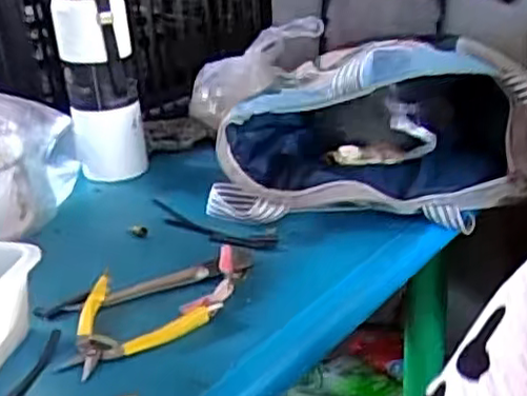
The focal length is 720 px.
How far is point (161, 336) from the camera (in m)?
0.654
